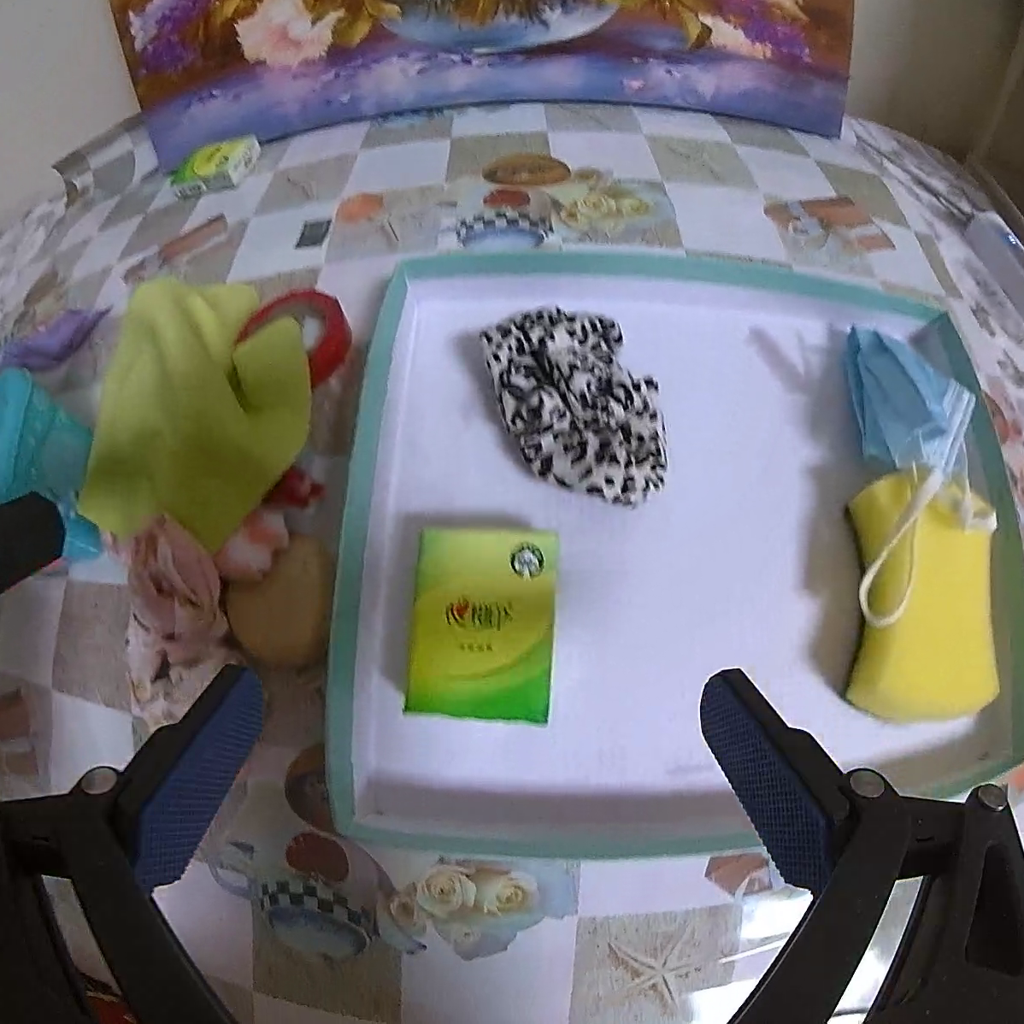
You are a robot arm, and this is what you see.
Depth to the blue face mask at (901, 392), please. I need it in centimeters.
16.6

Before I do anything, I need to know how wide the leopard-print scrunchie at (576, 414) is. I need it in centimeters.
6.0

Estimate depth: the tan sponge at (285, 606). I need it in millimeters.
186

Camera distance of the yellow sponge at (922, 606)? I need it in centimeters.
14.2

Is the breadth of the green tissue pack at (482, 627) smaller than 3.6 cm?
no

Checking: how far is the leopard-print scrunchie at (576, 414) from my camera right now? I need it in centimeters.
17.8

